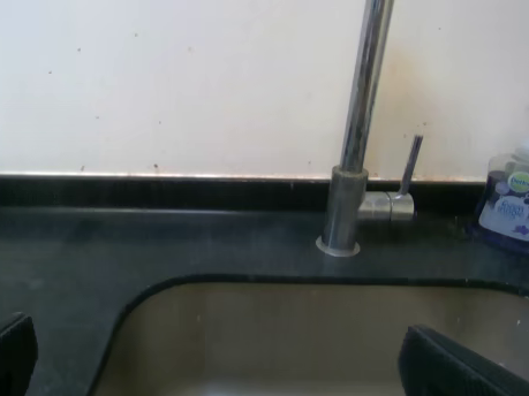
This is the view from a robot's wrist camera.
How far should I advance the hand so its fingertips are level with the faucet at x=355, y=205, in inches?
About 11.5 in
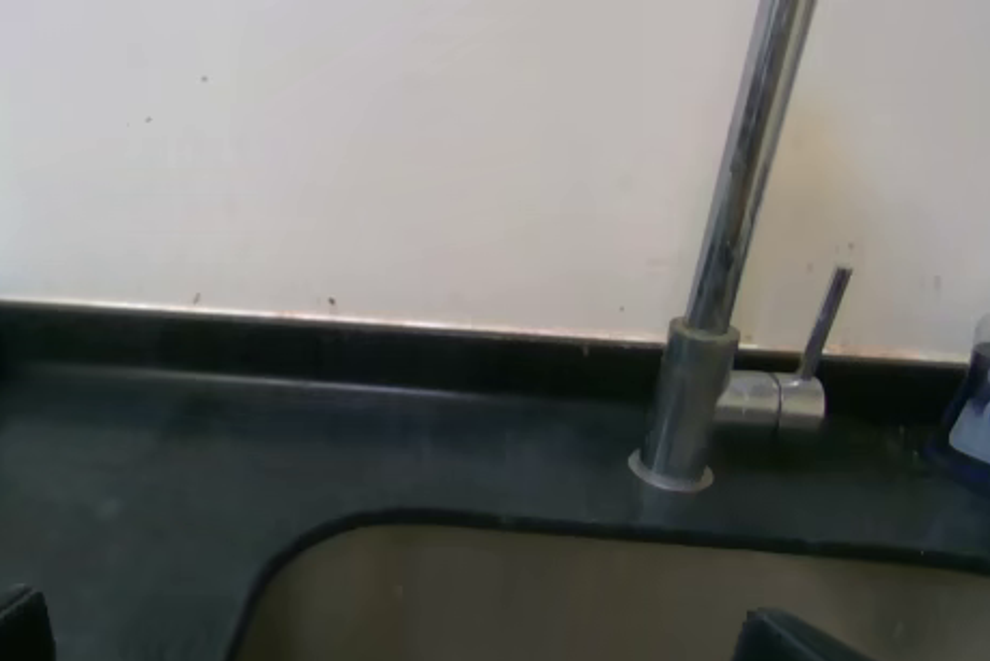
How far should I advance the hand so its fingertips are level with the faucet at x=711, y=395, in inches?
About 11.1 in
